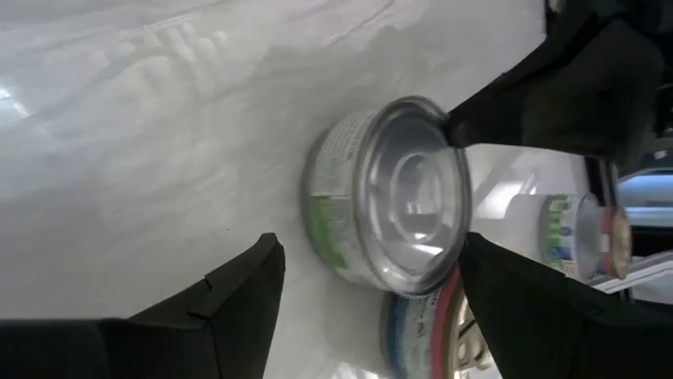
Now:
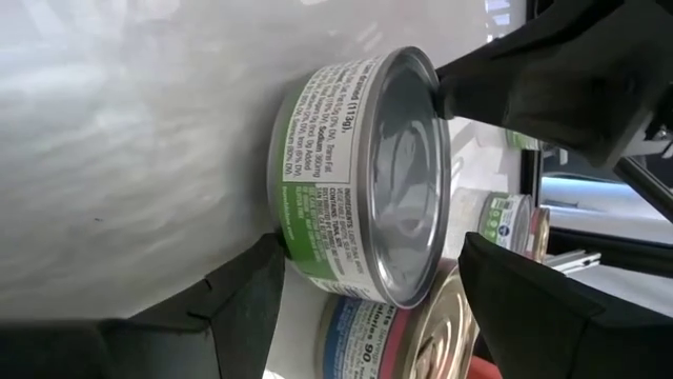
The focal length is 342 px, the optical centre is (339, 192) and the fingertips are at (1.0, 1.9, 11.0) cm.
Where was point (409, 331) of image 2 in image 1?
[450, 309]
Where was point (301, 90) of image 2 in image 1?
[328, 134]
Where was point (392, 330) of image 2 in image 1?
[438, 309]
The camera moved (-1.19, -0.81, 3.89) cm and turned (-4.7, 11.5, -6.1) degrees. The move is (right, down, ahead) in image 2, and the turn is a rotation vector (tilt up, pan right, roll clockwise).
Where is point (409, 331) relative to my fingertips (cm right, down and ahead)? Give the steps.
Same point in image 1: (450, 309)
Lens distortion: small
Corrected for the turn = (450, 309) rotated by (4.7, -11.5, 6.1) degrees = (366, 281)
Shift in y = 281 − 331 = -50 px
Pixels from centre = 281 − 192 = 89 px
Depth = (focal length × move down − pixels from centre × move ahead) ÷ shift = (342 × (-0.81) − 89 × 3.89) ÷ (-50) = (-277.02 − 346.21) ÷ (-50) = -623.23 ÷ (-50) = 12.5 cm
Right of the camera = (x − centre x) × depth ÷ focal length = (409 − 339) × 12.5 ÷ 342 = 2.6 cm
Down from the camera = (y − centre y) × depth ÷ focal length = (331 − 192) × 12.5 ÷ 342 = 5.1 cm
Offset = (right, down, depth) − fingertips = (2.6, 5.1, 12.5) − (1.0, 1.9, 11.0) = (1.6, 3.2, 1.5) cm
Between the fingers? no
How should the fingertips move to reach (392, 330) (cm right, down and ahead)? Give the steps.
Same point in image 1: (438, 309)
Lens distortion: small
Corrected for the turn = (438, 309) rotated by (4.7, -11.5, 6.1) degrees = (355, 281)
Shift in y = 281 − 330 = -49 px
Pixels from centre = 281 − 192 = 89 px
Depth = (focal length × move down − pixels from centre × move ahead) ÷ shift = (342 × (-0.81) − 89 × 3.89) ÷ (-49) = (-277.02 − 346.21) ÷ (-49) = -623.23 ÷ (-49) = 12.7 cm
Right of the camera = (x − centre x) × depth ÷ focal length = (392 − 339) × 12.7 ÷ 342 = 2.0 cm
Down from the camera = (y − centre y) × depth ÷ focal length = (330 − 192) × 12.7 ÷ 342 = 5.1 cm
Offset = (right, down, depth) − fingertips = (2.0, 5.1, 12.7) − (1.0, 1.9, 11.0) = (1.0, 3.2, 1.7) cm
Between the fingers? no
